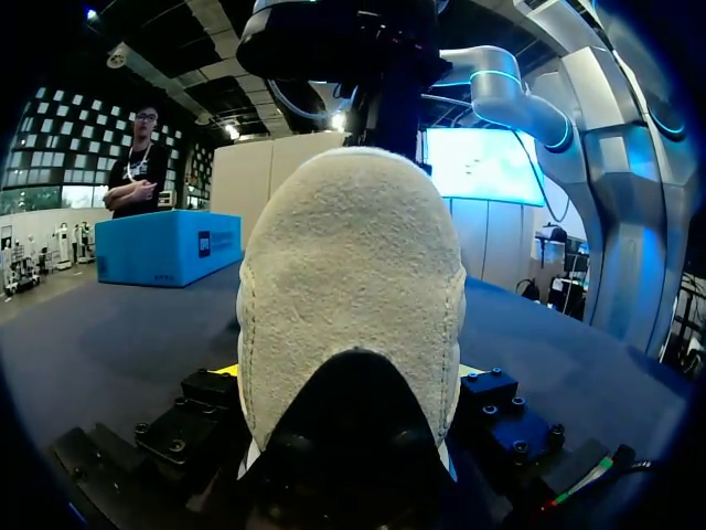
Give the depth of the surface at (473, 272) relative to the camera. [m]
2.29

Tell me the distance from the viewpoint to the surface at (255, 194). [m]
2.31

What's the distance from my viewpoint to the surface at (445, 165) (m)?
1.76

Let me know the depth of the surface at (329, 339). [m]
0.05

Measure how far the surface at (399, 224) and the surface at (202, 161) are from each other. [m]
6.74

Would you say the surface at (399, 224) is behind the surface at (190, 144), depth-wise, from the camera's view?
No

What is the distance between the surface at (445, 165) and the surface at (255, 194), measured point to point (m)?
1.94

